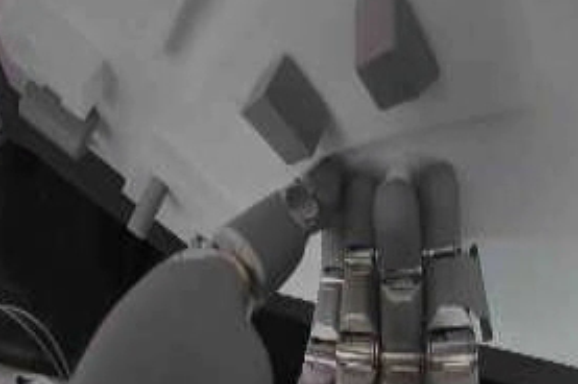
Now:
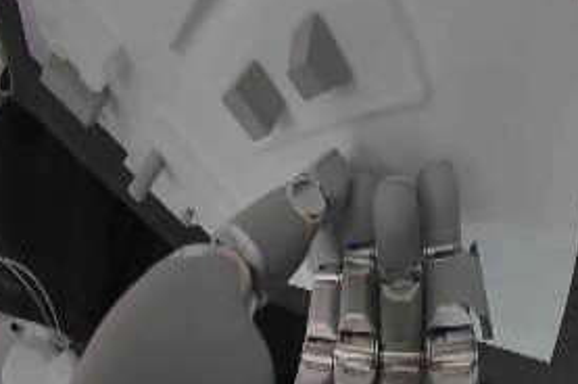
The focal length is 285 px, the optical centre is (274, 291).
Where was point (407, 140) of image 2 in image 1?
[487, 153]
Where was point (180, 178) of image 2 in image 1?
[188, 205]
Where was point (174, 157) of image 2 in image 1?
[179, 183]
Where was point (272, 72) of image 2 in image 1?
[311, 69]
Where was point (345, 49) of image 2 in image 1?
[426, 32]
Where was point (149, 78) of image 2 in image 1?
[141, 94]
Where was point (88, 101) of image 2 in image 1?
[74, 128]
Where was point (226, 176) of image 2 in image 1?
[241, 199]
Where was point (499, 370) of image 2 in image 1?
[544, 375]
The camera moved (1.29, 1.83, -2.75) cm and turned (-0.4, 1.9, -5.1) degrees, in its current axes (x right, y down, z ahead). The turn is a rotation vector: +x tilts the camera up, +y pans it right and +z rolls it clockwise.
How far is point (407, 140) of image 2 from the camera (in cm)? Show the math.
Match in image 1: (487, 153)
Lens distortion: too large to triangulate
Depth by eye ≈ 9.7 cm
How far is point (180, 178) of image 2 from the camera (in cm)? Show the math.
Match in image 1: (188, 205)
Lens distortion: too large to triangulate
Depth by eye ≈ 23.1 cm
